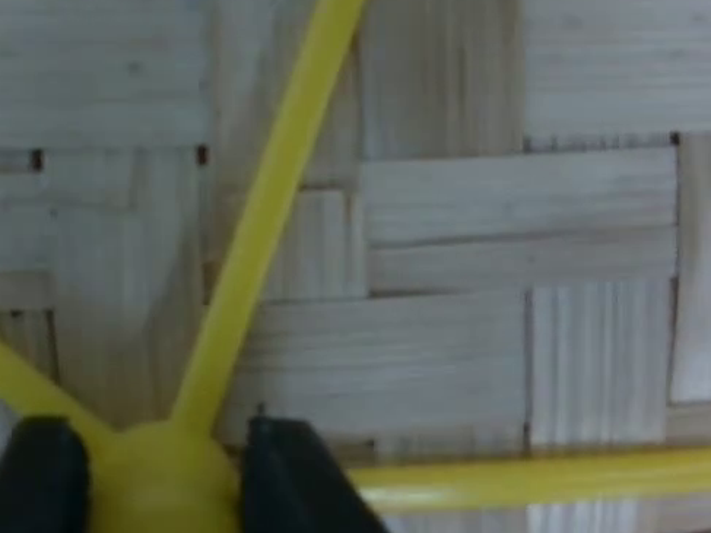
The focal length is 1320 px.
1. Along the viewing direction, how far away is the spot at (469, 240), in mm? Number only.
141
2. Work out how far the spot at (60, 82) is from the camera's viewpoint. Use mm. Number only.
130
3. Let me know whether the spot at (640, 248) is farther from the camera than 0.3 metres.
no
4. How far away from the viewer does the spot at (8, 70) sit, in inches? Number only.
5.1
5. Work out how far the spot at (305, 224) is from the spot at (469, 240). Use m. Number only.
0.017
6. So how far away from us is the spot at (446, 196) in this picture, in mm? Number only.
140
